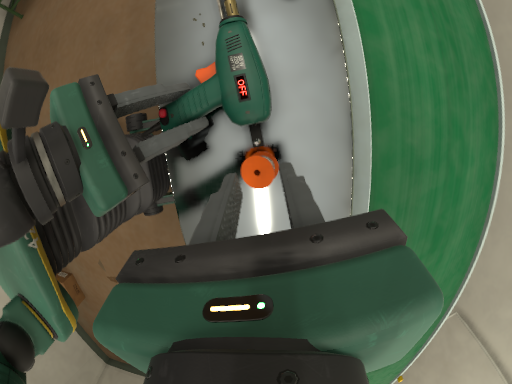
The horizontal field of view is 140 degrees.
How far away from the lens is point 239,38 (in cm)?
18.3

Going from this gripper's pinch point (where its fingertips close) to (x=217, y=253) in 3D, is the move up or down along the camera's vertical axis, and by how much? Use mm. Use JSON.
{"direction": "down", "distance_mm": 32}

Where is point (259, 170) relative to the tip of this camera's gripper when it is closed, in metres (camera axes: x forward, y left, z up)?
(0.027, 0.000, 0.011)

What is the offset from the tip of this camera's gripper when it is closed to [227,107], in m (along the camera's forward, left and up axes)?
(0.024, 0.034, 0.080)

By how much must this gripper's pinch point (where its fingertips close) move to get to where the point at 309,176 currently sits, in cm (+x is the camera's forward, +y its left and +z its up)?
(8.4, -6.7, 1.0)

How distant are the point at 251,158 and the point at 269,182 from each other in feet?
0.101

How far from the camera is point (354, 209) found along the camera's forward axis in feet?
0.912

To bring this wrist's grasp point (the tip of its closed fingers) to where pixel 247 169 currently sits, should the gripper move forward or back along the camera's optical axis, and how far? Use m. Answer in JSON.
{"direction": "forward", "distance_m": 0.031}

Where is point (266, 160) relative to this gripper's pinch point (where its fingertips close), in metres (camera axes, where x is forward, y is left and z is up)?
(0.020, -0.007, 0.021)

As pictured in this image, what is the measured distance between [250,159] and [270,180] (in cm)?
3.0

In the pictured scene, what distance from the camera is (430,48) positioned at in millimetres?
189

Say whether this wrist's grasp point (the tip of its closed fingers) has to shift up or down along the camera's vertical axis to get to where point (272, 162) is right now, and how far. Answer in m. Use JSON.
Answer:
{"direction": "up", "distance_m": 0.021}

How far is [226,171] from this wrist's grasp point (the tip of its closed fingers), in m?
0.095

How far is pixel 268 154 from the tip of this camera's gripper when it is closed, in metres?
0.050

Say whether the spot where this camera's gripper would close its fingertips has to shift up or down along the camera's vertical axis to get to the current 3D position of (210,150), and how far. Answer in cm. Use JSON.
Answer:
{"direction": "up", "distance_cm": 4.3}

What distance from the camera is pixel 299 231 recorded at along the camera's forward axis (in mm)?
73

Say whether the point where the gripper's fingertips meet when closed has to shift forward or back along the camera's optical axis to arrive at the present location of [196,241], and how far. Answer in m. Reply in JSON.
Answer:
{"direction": "back", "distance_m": 0.086}

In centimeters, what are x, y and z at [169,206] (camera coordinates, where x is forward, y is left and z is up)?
(106.4, 46.8, -7.8)

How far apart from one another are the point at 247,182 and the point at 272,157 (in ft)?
0.126

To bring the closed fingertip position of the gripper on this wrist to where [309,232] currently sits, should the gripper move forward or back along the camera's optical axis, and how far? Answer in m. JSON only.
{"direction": "back", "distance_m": 0.115}
